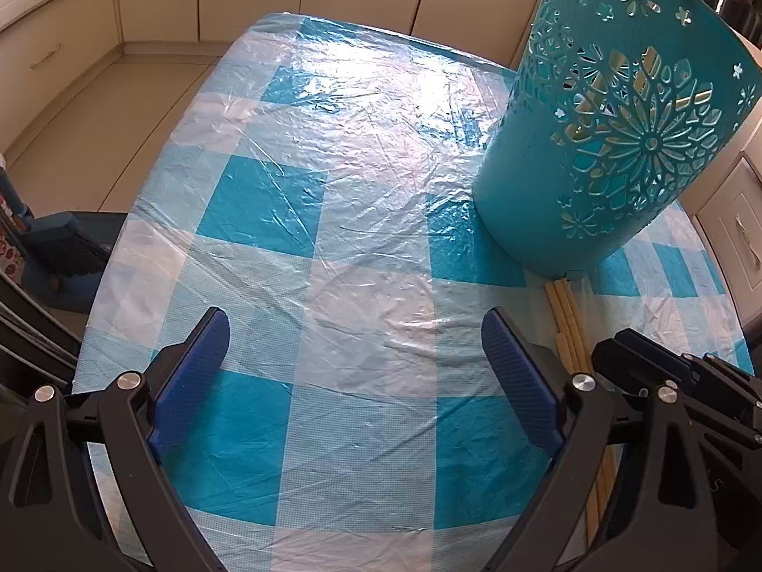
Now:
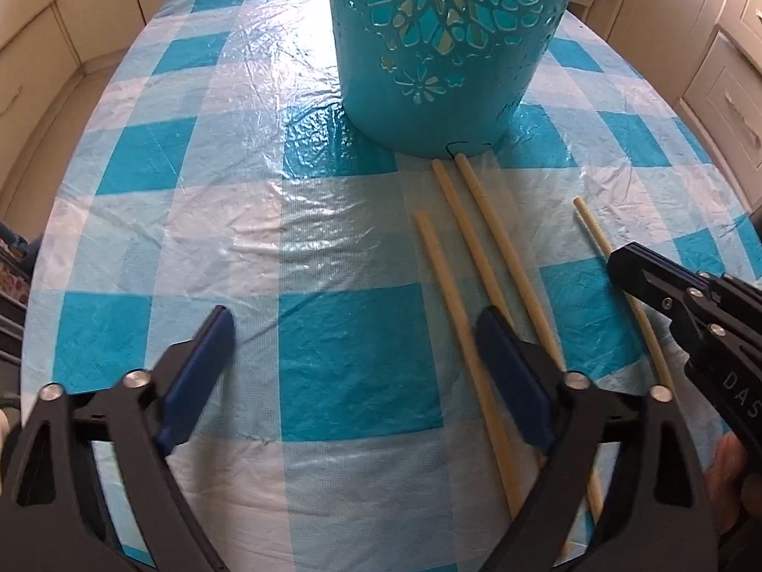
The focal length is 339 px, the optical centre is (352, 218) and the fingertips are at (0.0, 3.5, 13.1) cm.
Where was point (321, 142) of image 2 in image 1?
[461, 242]
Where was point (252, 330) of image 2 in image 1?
[412, 431]
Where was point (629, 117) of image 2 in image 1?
[673, 250]
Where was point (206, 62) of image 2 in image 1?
[326, 108]
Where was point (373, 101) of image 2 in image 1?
[524, 219]
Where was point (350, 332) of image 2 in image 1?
[495, 433]
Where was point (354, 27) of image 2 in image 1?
[548, 158]
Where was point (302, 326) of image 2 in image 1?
[457, 427]
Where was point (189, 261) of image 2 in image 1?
[339, 351]
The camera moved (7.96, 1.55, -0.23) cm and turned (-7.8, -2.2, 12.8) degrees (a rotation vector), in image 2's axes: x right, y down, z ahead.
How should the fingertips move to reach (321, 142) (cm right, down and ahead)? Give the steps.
Match in image 1: (461, 242)
Lens distortion: small
Corrected for the turn = (461, 242) rotated by (7.8, 2.2, -12.8) degrees = (473, 169)
Disparity in x = 473 - 321 = 152 px
Pixels from centre = 473 - 352 = 121 px
Depth = (focal length · move right - pixels from centre · move ahead) / disparity = (339 · 7.96 - 121 · (-0.23)) / 152 = (2698.44 - (-27.83)) / 152 = 2726.27 / 152 = 17.9 cm
Right of the camera = (x - centre x) · depth / focal length = (321 - 352) · 17.9 / 339 = -1.6 cm
Down from the camera = (y - centre y) · depth / focal length = (142 - 218) · 17.9 / 339 = -4.0 cm
From the fingertips = (right, down, depth) - fingertips = (-1.6, -4.0, 17.9) - (0.0, 3.5, 13.1) = (-1.6, -7.5, 4.8) cm
If I closed now, would that point be between the fingertips? no
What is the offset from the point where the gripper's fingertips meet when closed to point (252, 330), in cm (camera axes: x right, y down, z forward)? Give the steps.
Match in image 1: (412, 431)
Lens distortion: too large to triangulate
Depth by eye ≈ 11.8 cm
Right of the camera ≈ -3.7 cm
Down from the camera ≈ 4.2 cm
From the fingertips = (right, down, depth) - fingertips = (-3.7, 4.2, 11.8) - (0.0, 3.5, 13.1) = (-3.7, 0.7, -1.3) cm
If I closed now, would that point be between the fingertips? maybe
